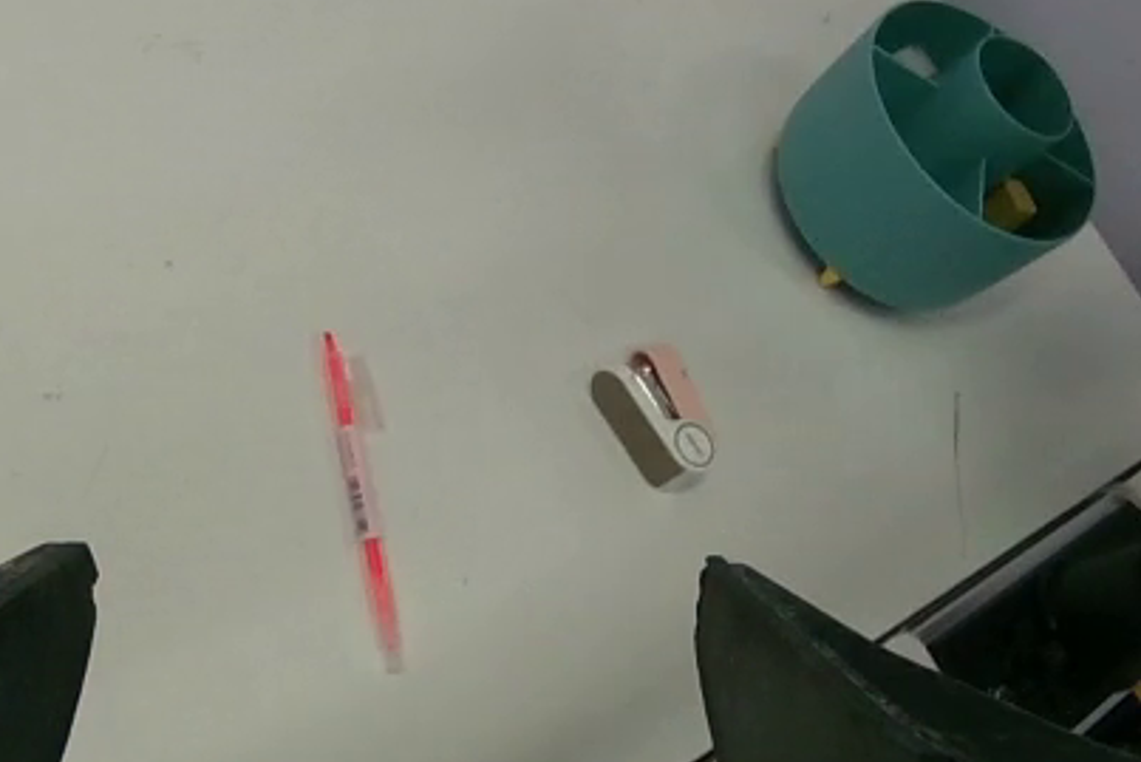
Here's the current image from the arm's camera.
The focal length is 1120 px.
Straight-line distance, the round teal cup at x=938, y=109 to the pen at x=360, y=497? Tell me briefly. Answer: approx 0.348m
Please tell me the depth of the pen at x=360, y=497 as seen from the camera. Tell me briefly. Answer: Somewhere near 0.447m.
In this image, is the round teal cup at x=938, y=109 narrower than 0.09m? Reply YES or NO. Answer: NO.
